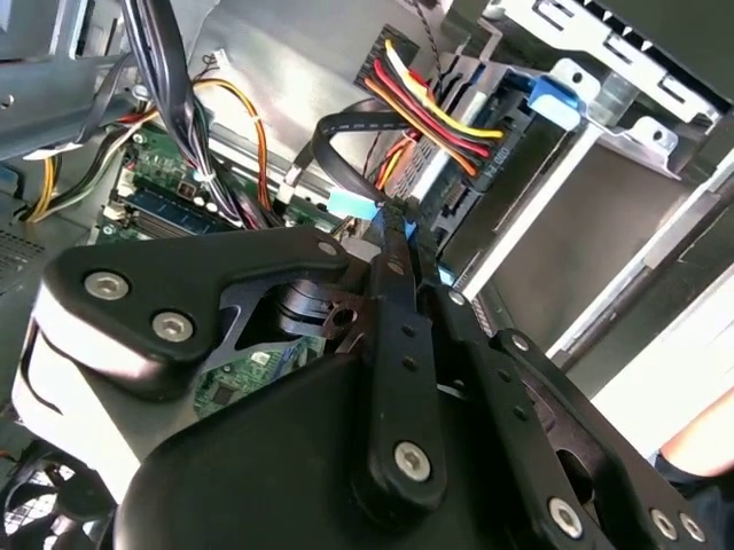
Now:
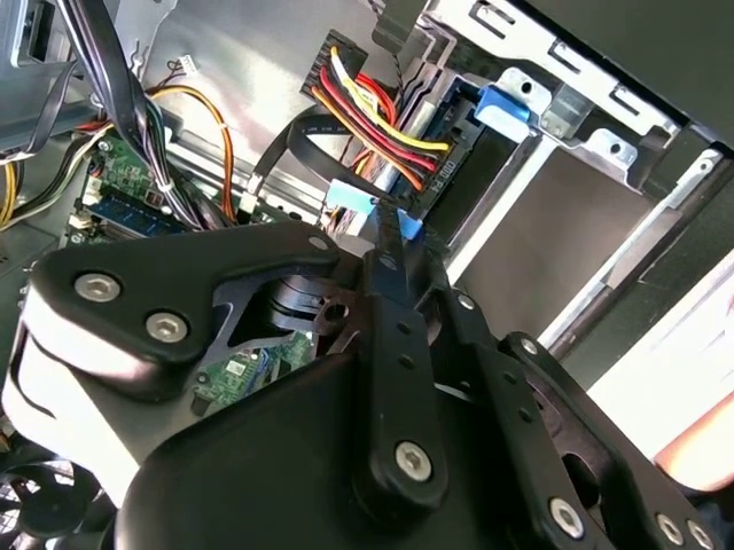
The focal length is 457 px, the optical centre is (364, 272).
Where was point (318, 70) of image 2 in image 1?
[371, 62]
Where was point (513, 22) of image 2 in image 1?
[571, 15]
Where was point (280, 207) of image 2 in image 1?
[308, 199]
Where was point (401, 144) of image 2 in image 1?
[456, 132]
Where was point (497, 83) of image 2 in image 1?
[549, 73]
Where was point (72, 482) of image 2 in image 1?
hidden
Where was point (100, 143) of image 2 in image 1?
[135, 136]
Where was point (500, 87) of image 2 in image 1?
[552, 77]
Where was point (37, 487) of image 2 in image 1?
[70, 473]
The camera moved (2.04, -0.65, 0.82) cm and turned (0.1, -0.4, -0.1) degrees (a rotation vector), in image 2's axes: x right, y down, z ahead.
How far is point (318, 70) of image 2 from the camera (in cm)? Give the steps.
In image 1: (371, 62)
Lens distortion: small
Corrected for the turn = (371, 62) rotated by (-0.1, 0.4, 0.1) degrees = (375, 63)
Disparity in x = 375 - 318 = 57 px
Pixels from centre = 375 - 364 = 11 px
Depth = (focal length * move right - pixels from centre * move ahead) / disparity = (457 * 2.04 - 11 * 0.82) / 57 = (932.28 - 9.02) / 57 = 923.26 / 57 = 16.2 cm
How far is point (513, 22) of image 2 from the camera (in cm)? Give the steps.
In image 1: (571, 15)
Lens distortion: small
Corrected for the turn = (571, 15) rotated by (-0.1, 0.4, 0.1) degrees = (575, 16)
Disparity in x = 575 - 513 = 62 px
Pixels from centre = 575 - 364 = 211 px
Depth = (focal length * move right - pixels from centre * move ahead) / disparity = (457 * 2.04 - 211 * 0.82) / 62 = (932.28 - 173.02) / 62 = 759.26 / 62 = 12.2 cm
